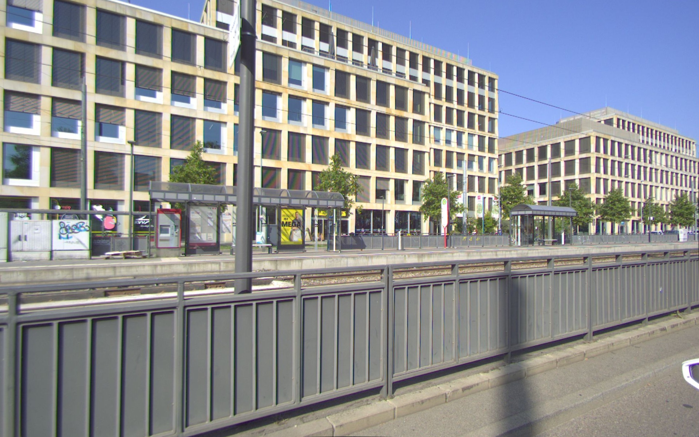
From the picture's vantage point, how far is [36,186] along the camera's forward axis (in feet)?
88.1

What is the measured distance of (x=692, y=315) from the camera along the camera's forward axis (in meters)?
5.42

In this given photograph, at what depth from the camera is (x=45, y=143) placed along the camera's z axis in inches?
1071

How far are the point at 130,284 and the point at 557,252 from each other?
2132cm

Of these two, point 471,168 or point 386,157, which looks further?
point 471,168

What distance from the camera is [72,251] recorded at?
44.5 feet

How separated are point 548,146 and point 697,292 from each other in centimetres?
7850

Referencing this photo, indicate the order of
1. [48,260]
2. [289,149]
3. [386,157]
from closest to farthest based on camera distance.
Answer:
[48,260], [289,149], [386,157]

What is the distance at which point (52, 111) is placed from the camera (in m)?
27.7

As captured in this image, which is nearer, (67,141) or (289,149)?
(67,141)

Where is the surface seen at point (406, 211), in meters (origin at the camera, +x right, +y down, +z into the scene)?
(6.86, -1.19, 45.09)

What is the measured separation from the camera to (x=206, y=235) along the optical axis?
16070 millimetres

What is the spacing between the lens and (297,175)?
37.7 metres

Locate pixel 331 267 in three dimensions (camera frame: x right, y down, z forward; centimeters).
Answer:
(-79, 167, 1347)

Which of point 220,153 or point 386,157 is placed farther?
point 386,157

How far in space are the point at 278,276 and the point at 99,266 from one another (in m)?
5.23

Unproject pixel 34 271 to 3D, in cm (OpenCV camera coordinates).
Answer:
(-873, 134, 985)

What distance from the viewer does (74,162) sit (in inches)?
1111

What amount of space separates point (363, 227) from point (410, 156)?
11.0 metres

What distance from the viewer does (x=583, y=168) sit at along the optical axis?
68.2m

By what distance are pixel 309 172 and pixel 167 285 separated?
29645mm

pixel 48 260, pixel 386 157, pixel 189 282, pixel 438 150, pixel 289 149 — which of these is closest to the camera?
pixel 189 282

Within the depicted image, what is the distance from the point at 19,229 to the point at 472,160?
64756 millimetres
